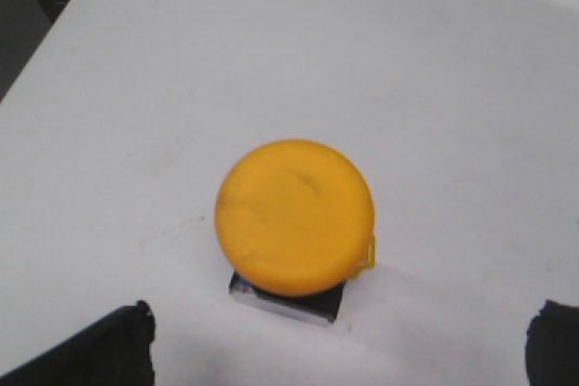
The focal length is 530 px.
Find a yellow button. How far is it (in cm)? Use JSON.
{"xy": [294, 204], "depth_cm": 12.4}
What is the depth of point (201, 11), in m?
0.23
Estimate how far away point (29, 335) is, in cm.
17.9
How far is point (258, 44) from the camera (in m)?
0.23
